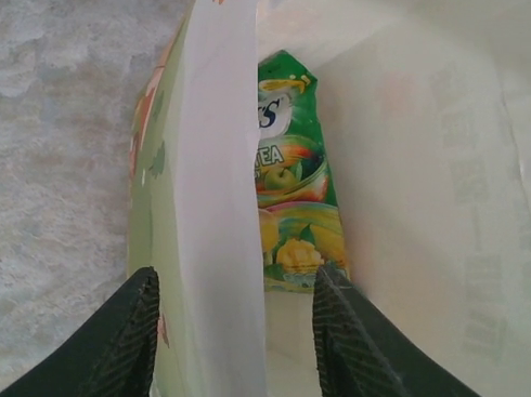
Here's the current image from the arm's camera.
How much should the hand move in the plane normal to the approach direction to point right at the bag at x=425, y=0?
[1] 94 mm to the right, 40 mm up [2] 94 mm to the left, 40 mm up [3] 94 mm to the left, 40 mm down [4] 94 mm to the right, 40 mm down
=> [1] 94 mm to the right, 40 mm up
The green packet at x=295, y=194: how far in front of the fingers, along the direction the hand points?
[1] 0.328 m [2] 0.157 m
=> [2] 0.157 m
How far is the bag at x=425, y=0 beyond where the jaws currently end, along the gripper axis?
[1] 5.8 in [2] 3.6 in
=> [1] 5.8 in
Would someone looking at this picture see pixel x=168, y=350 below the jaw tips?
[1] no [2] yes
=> [2] yes
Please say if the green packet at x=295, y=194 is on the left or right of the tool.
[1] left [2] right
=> [2] right
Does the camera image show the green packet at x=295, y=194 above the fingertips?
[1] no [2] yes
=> [2] yes
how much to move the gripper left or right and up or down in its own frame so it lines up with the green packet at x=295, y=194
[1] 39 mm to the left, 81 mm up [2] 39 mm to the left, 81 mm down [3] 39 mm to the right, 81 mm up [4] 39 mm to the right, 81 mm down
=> [4] 39 mm to the right, 81 mm down
